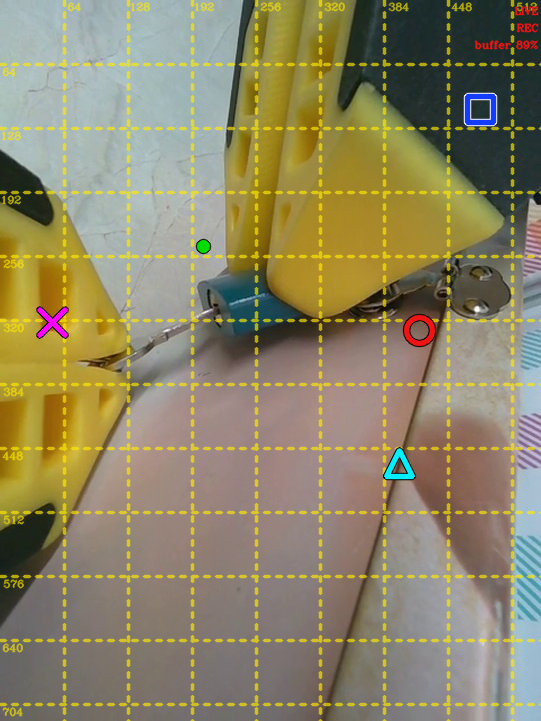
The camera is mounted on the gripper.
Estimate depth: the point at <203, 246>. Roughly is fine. That's 26 cm.
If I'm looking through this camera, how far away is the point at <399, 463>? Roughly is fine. Somewhere near 6 cm.
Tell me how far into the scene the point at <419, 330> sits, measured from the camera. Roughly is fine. Estimated at 9 cm.
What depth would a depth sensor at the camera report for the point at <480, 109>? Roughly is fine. The depth is 7 cm.
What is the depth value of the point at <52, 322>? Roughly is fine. Approximately 7 cm.
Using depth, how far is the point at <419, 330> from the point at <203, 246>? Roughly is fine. It comes to 20 cm.
